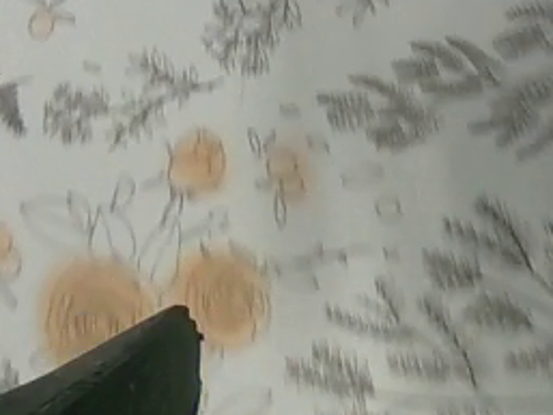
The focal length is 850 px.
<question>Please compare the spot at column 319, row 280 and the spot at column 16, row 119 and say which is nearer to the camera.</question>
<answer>The spot at column 319, row 280.</answer>
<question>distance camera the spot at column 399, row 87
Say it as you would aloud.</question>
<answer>Twenty-two centimetres.</answer>
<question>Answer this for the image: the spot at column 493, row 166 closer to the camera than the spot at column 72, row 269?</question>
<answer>Yes.</answer>
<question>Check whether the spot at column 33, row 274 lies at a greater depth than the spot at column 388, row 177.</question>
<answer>Yes.</answer>
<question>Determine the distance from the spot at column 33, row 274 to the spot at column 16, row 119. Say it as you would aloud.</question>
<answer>Five centimetres.</answer>
